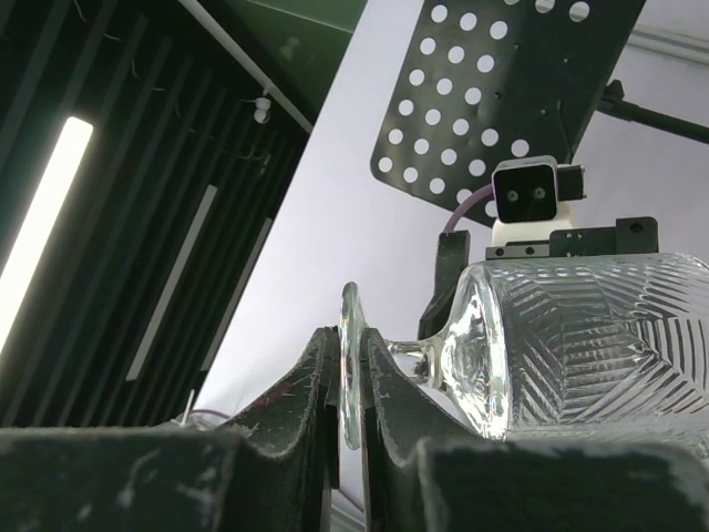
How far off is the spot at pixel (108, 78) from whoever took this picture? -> About 1.81 metres.
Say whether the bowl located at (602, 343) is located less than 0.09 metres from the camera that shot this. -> No.
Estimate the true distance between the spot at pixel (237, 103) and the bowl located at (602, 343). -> About 2.63 metres.
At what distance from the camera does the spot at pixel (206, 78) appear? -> About 2.27 metres.
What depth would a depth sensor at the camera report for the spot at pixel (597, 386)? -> About 0.17 metres.
